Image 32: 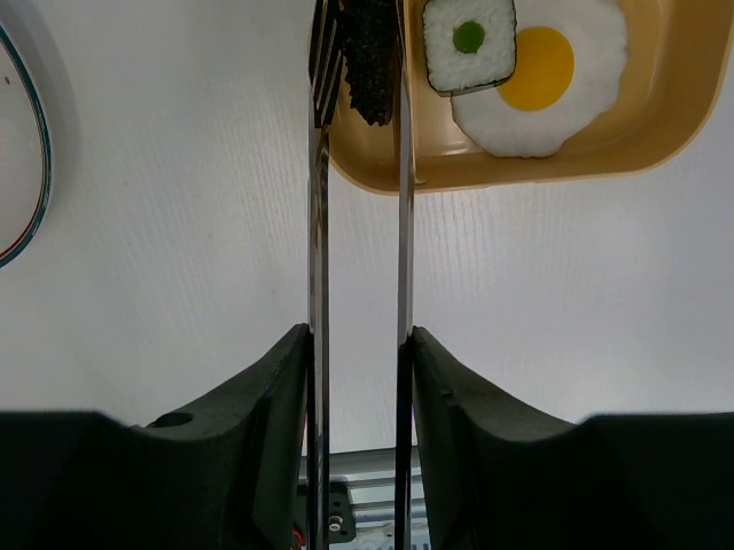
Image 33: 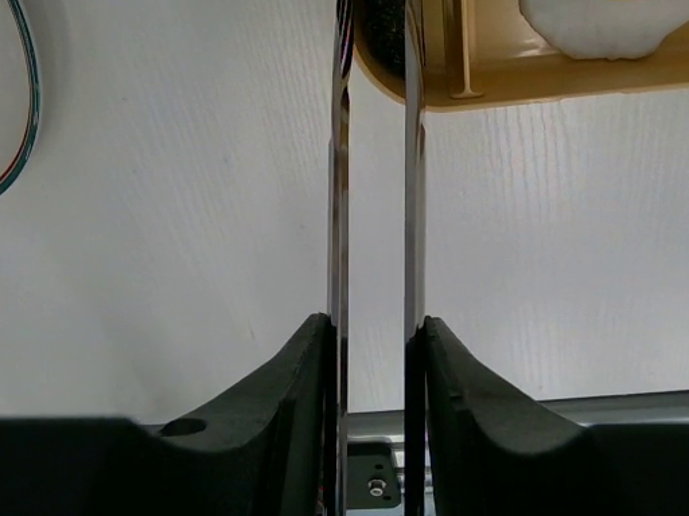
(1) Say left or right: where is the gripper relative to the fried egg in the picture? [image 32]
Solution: left
